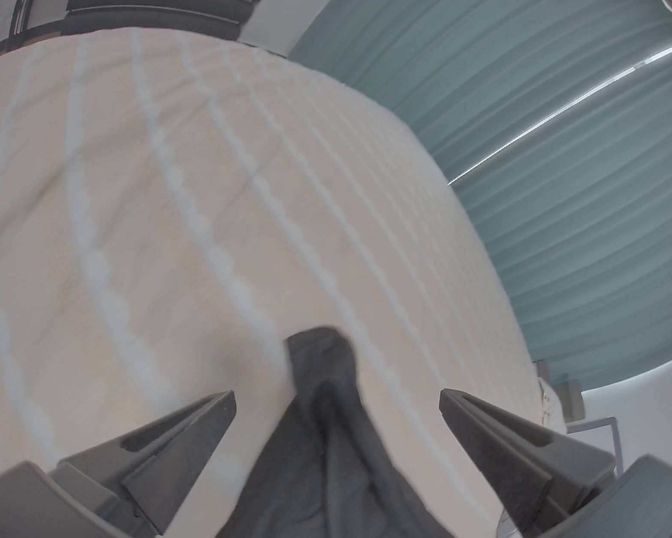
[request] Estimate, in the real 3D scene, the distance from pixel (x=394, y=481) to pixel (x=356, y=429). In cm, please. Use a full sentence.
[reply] Pixel (x=394, y=481) and pixel (x=356, y=429) are 6.8 centimetres apart.
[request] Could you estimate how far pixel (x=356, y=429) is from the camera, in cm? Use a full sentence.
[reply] In camera coordinates, pixel (x=356, y=429) has a depth of 13.2 centimetres.
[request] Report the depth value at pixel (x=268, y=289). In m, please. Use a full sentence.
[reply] The range from the camera to pixel (x=268, y=289) is 0.160 metres.
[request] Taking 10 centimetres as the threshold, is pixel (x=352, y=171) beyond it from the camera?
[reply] Yes
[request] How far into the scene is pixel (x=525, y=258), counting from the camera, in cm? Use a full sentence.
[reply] Seen from the camera, pixel (x=525, y=258) lies at a depth of 102.1 centimetres.
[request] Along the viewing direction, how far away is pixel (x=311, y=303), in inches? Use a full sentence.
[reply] The range from the camera to pixel (x=311, y=303) is 7.1 inches.
